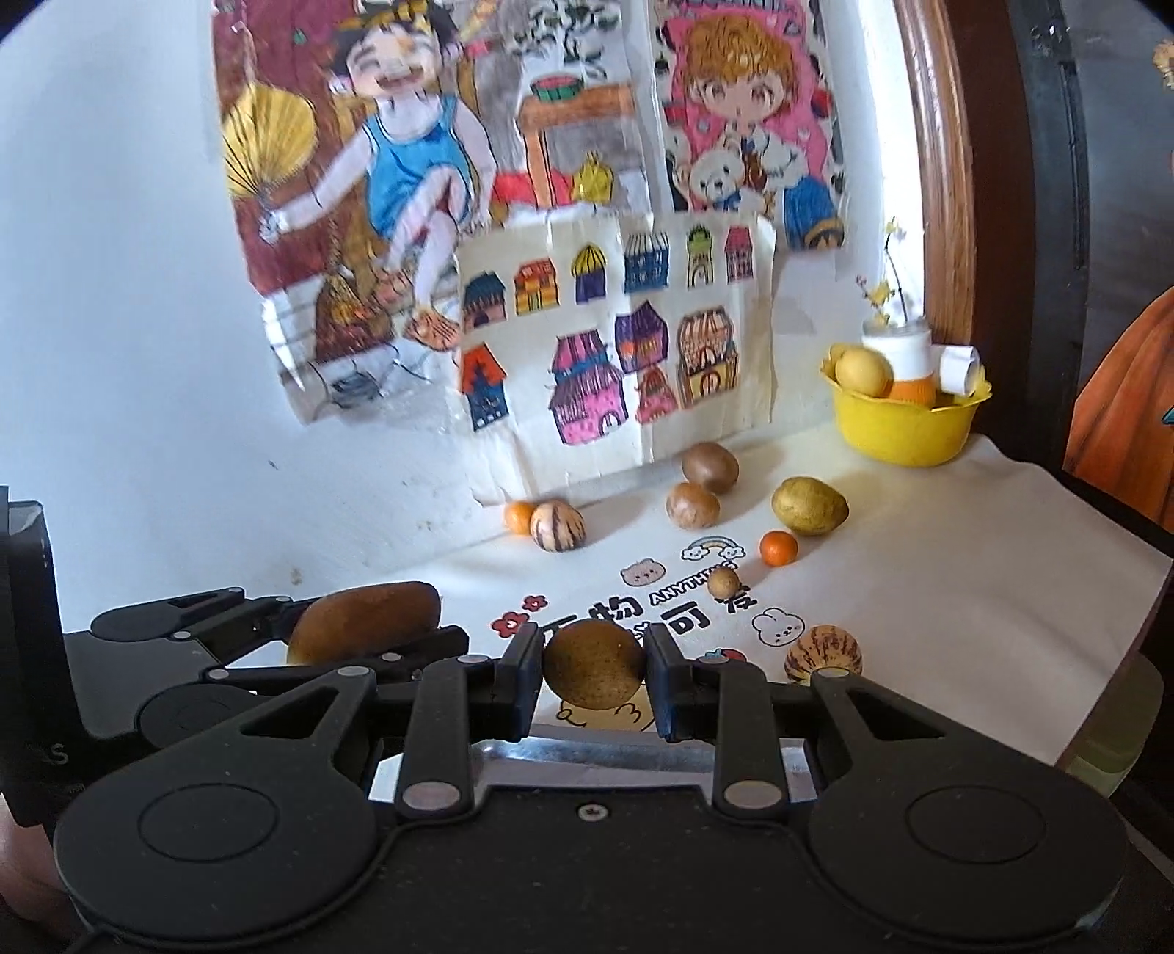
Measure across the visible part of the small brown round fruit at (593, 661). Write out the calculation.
Real size ≈ 2.3 cm
Opposite edges: (593, 620), (593, 709)
Apparent size = 709 - 620 = 89 px
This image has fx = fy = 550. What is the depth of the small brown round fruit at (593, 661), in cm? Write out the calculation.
Distance = focal length × real size / apparent size = 550 × 2.3 / 89 = 14.2 cm
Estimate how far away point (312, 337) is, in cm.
41.2
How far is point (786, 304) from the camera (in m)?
0.594
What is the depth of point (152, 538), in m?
0.415
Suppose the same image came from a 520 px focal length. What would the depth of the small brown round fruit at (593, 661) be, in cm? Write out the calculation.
Distance = focal length × real size / apparent size = 520 × 2.3 / 89 = 13.4 cm
